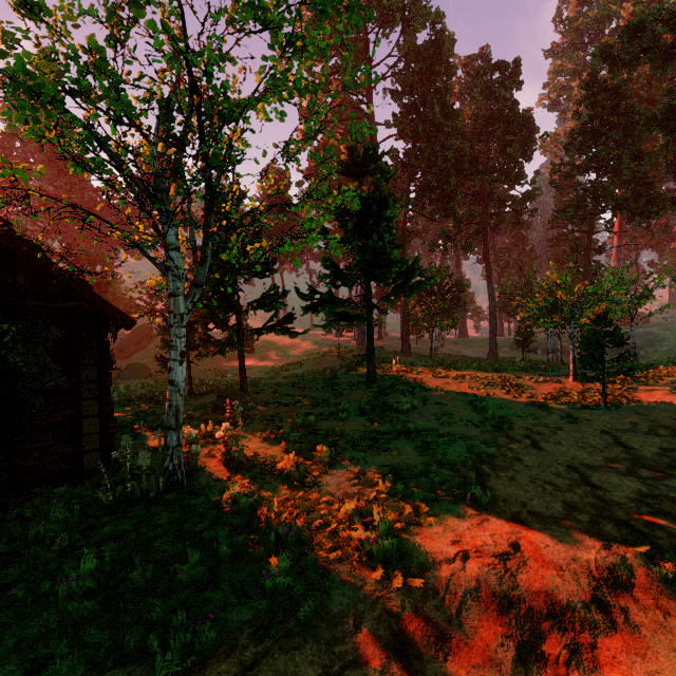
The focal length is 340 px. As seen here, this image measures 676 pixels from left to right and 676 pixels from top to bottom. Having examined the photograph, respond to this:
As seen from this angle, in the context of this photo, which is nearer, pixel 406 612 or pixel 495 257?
pixel 406 612

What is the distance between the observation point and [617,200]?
26250mm

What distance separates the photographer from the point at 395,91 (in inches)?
1298

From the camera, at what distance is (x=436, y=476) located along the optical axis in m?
7.25

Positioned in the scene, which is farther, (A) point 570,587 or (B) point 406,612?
(A) point 570,587

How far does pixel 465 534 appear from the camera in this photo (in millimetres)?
5227

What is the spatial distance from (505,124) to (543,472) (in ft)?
118

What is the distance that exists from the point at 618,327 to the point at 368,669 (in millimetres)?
13259

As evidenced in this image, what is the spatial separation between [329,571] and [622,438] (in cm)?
897

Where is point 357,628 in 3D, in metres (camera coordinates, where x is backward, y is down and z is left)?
(-3.70, 3.18, -0.21)

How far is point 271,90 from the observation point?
421 cm

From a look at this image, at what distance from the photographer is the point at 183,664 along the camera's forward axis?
3107 millimetres

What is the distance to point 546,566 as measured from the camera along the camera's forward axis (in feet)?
15.0

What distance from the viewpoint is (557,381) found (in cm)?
1606

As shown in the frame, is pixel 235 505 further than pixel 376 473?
No

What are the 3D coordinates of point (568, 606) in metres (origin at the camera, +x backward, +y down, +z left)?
(-4.09, 3.25, -2.79)

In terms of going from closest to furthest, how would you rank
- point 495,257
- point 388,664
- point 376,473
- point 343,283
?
point 388,664 → point 376,473 → point 343,283 → point 495,257

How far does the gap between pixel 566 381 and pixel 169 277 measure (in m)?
17.3

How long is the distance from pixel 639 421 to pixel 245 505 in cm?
1125

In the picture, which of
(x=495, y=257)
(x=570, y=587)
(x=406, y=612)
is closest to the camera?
(x=406, y=612)

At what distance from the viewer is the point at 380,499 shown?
6195 mm

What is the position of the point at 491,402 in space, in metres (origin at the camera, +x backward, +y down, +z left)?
(-12.88, 2.48, -5.86)

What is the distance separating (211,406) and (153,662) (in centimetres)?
1069
